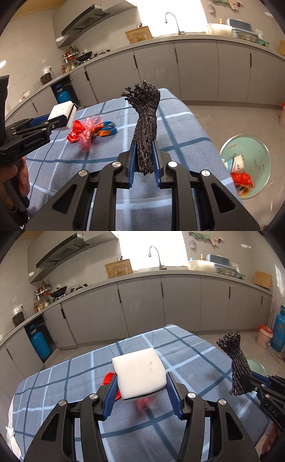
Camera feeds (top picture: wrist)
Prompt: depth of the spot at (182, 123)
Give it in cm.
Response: Roughly 25.4 cm

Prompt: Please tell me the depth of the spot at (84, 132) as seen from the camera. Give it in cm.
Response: Roughly 25.6 cm

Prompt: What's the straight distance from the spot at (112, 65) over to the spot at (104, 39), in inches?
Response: Roughly 33.7 in

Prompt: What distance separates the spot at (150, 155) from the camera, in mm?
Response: Roughly 110 mm

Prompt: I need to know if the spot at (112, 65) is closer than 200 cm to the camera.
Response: Yes

